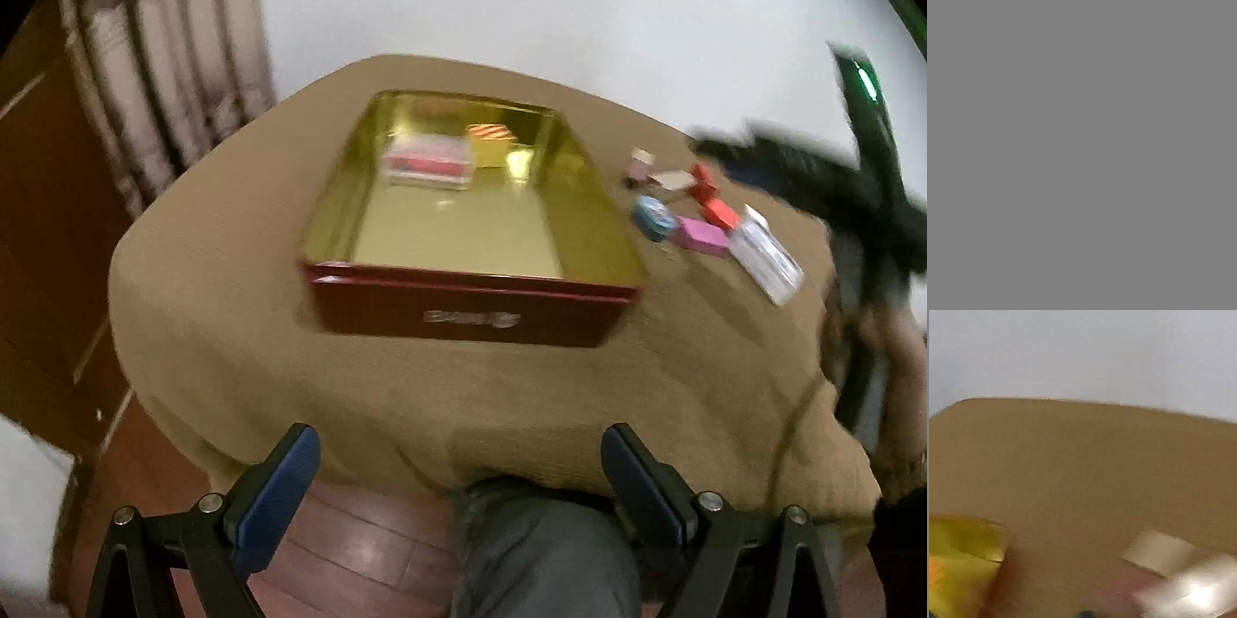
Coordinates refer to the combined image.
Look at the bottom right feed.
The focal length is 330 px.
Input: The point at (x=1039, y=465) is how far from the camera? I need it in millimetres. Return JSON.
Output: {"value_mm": 346}
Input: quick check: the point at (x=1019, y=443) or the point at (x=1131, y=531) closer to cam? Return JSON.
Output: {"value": "point at (x=1131, y=531)"}
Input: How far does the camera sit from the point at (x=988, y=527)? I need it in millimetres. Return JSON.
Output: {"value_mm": 245}
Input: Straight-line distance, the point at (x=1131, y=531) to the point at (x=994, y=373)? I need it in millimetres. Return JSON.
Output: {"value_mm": 415}
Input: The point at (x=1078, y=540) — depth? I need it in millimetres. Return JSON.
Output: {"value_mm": 280}
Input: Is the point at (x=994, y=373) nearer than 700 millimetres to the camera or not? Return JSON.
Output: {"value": true}
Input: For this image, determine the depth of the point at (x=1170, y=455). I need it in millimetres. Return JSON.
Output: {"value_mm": 374}
